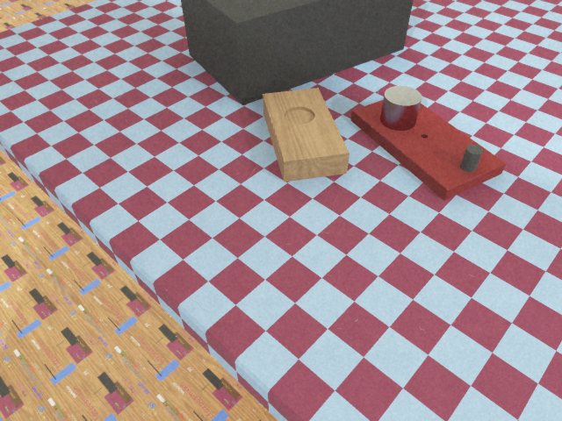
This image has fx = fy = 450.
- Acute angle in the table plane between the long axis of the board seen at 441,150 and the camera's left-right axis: 60°
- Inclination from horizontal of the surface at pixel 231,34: 90°
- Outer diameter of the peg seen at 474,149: 1.2 centimetres
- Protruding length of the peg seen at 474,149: 1.7 centimetres
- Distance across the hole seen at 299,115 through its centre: 2.6 centimetres
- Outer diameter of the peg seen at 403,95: 3.1 centimetres
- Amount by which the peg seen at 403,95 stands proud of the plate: 2.5 centimetres
